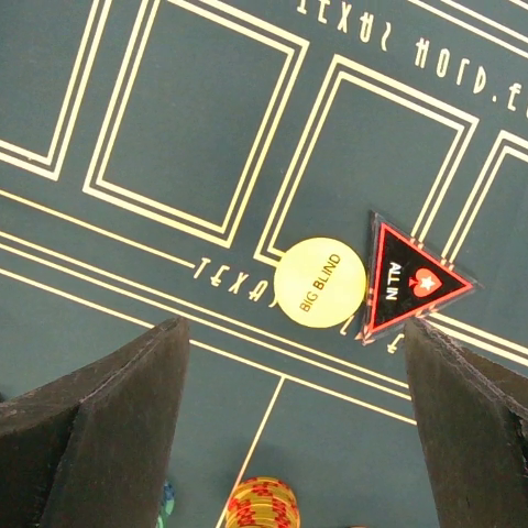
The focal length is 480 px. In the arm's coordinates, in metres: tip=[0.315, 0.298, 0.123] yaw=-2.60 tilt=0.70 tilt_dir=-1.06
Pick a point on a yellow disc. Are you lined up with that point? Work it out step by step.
Yellow disc: at (320, 281)
Spot straight below the gripper: (290, 297)
Gap right in the image ≈ 0.015 m
Gap up in the image ≈ 0.008 m
Image right, in the arm's axes = (cos(yaw), sin(yaw)) = (cos(-2.60), sin(-2.60)) = (-0.857, -0.516)
Image up, in the arm's axes = (-sin(yaw), cos(yaw)) = (0.516, -0.857)
Move = gap right * image right + gap up * image up = 0.015 * (-0.857, -0.516) + 0.008 * (0.516, -0.857) = (-0.009, -0.015) m
Goal = tip + move = (0.315, 0.298) + (-0.009, -0.015) = (0.306, 0.283) m
Distance to move = sqrt((-0.009)^2 + (-0.015)^2) = 0.017 m
Lined up (within 0.02 m)? 0.017 < 0.02, so yes
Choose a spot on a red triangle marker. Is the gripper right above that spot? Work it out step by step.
Red triangle marker: at (415, 285)
Spot straight below the gripper: (290, 297)
Gap right in the image ≈ 0.065 m
Gap up in the image ≈ 0.007 m
Image right, in the arm's axes = (cos(yaw), sin(yaw)) = (cos(-2.60), sin(-2.60)) = (-0.857, -0.516)
Image up, in the arm's axes = (-sin(yaw), cos(yaw)) = (0.516, -0.857)
Move = gap right * image right + gap up * image up = 0.065 * (-0.857, -0.516) + 0.007 * (0.516, -0.857) = (-0.052, -0.040) m
Goal = tip + move = (0.315, 0.298) + (-0.052, -0.040) = (0.263, 0.258) m
Distance to move = sqrt((-0.052)^2 + (-0.040)^2) = 0.066 m
Lined up (within 0.02 m)? 0.066 >= 0.02, so no
